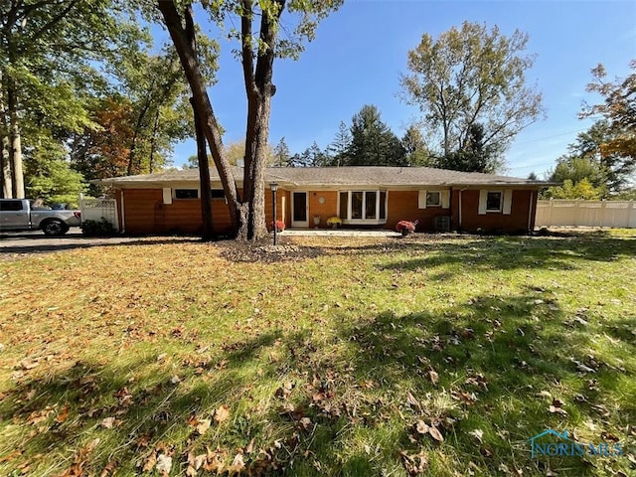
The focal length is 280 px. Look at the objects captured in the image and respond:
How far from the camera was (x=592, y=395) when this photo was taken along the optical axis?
2170mm

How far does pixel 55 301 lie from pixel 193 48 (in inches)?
304

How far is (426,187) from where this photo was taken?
47.8ft

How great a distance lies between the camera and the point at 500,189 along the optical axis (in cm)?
1428

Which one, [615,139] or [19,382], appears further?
[615,139]

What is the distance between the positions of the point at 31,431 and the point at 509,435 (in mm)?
3237

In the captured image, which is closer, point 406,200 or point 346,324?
point 346,324

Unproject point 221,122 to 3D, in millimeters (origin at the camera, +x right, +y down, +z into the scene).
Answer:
(-7751, -9261, 22297)

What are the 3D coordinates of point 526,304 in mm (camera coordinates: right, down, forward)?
(2877, 913, 3852)

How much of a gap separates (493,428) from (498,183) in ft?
47.8

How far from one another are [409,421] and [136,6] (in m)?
18.7

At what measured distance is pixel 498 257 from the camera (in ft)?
22.3

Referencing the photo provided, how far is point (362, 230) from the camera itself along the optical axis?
14.5 metres

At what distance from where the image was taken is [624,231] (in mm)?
14320

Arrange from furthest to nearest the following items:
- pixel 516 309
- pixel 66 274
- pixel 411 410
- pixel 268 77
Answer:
pixel 268 77
pixel 66 274
pixel 516 309
pixel 411 410

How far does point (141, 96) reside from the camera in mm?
19094

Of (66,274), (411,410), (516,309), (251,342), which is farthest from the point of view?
(66,274)

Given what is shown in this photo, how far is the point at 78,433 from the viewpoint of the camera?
1.90m

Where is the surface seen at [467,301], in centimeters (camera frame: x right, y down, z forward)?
(214, 90, 400)

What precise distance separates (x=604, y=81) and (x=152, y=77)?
2507cm

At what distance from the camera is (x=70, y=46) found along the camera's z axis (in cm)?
1404

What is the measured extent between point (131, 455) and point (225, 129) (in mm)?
23852
